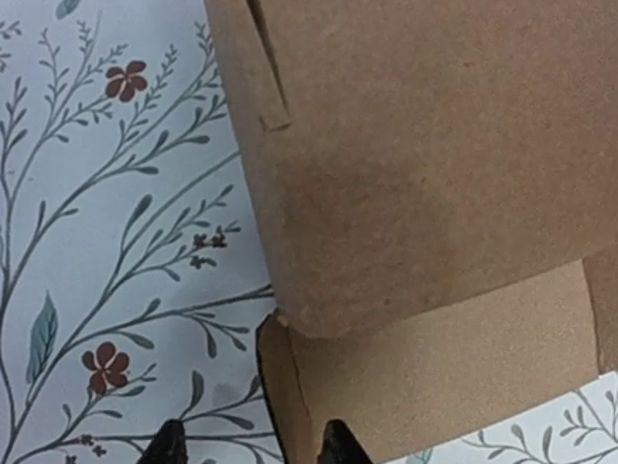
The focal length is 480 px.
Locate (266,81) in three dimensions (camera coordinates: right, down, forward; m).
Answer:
(-0.007, -0.025, 0.078)

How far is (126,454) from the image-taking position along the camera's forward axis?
5.08 inches

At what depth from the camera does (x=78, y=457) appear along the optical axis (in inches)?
4.98

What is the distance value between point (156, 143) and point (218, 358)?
66 mm

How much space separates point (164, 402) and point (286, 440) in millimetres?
38

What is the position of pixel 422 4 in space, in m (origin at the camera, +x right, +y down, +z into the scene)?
(0.022, -0.043, 0.083)

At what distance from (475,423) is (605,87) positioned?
0.106 metres

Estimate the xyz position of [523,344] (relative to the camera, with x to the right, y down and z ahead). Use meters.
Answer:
(0.069, 0.036, 0.142)

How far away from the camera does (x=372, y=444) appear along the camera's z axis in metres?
0.137

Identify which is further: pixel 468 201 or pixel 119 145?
pixel 119 145

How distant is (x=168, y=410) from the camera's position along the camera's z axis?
132 mm

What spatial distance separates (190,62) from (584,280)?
0.481ft

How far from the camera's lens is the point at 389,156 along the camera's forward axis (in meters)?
0.080

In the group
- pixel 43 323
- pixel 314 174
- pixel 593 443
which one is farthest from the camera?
pixel 593 443

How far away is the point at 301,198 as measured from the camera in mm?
77

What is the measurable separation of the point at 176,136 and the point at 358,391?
92mm

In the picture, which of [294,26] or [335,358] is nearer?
[294,26]

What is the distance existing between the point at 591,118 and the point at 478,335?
0.246 ft

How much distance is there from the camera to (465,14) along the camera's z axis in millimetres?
85

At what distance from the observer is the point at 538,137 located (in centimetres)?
8.5

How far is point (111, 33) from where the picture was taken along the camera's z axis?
136 mm

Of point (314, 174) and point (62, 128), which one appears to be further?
point (62, 128)

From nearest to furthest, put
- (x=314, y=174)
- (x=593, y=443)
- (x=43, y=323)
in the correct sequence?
(x=314, y=174) < (x=43, y=323) < (x=593, y=443)
